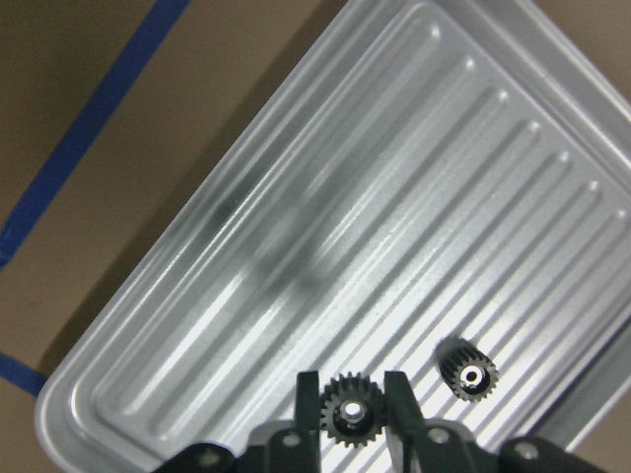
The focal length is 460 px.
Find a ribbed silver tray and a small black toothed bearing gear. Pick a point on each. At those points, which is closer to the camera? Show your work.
Ribbed silver tray: at (426, 189), depth ≈ 22.9 cm
Small black toothed bearing gear: at (353, 401), depth ≈ 14.5 cm
Compare the depths: 14.5 < 22.9
Answer: small black toothed bearing gear
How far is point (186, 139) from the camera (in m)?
0.215
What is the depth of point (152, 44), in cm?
20.6
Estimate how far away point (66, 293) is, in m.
0.218
